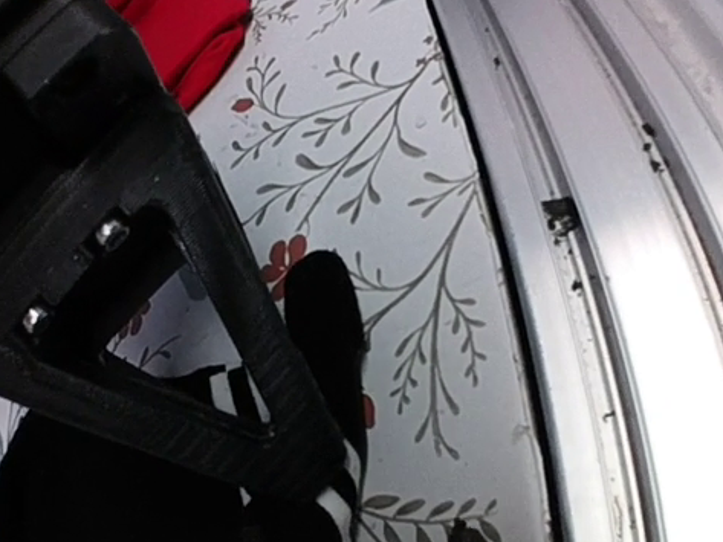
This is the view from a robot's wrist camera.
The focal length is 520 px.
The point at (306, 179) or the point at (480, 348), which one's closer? The point at (480, 348).
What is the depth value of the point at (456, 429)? 10.7 cm.
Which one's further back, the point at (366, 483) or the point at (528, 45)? The point at (528, 45).
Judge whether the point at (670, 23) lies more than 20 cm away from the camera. No.
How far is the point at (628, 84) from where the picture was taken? 12.3 cm.
